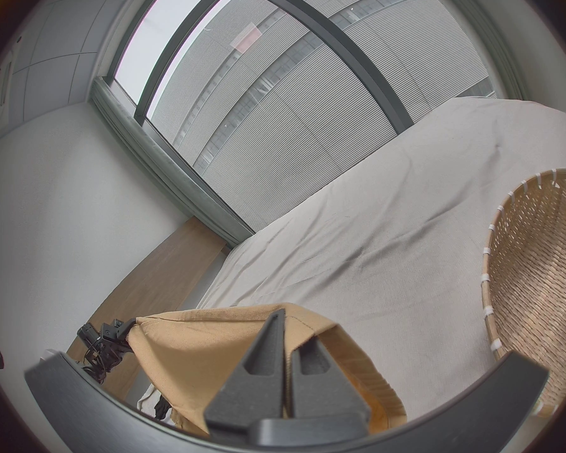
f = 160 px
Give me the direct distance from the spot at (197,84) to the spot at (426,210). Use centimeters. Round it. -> Just about 155 cm.
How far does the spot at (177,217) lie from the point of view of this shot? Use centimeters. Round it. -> About 129 cm.
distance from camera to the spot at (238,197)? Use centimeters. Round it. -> It's 136 cm away.
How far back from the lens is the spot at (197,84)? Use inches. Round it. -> The camera is 36 in from the spot at (197,84).
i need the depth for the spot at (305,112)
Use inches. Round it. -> It's 36 in away.
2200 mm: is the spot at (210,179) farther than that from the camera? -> no
